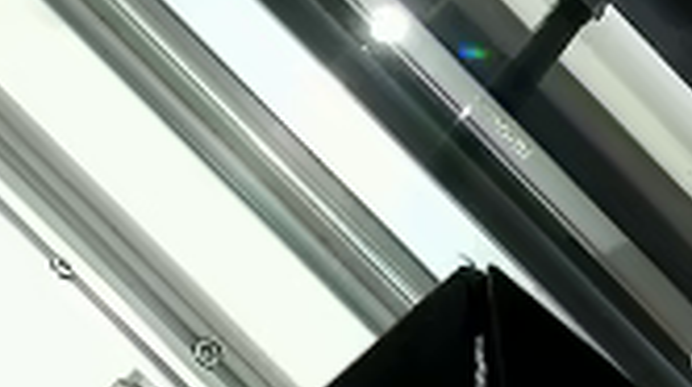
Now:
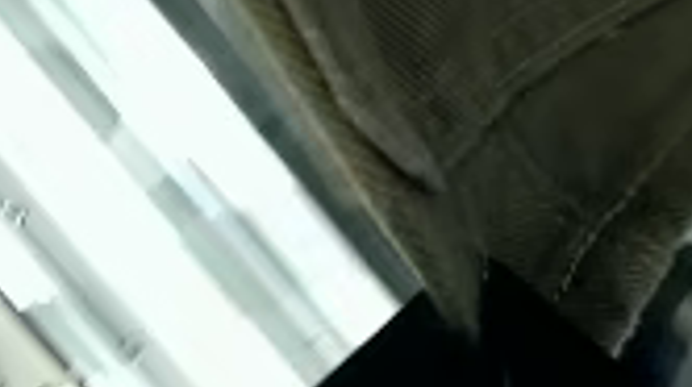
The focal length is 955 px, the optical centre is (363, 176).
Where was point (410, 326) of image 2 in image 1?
on the gripper
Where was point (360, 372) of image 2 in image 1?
on the gripper
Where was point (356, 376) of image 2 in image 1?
on the gripper
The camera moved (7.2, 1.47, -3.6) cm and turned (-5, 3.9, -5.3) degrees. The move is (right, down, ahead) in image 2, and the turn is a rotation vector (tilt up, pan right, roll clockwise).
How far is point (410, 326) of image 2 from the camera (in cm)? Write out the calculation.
Match in image 1: it moves with the camera, so can't triangulate
Depth by eye ≈ 13.8 cm
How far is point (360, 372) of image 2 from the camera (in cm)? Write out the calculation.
Match in image 1: it moves with the camera, so can't triangulate
Depth by eye ≈ 12.2 cm
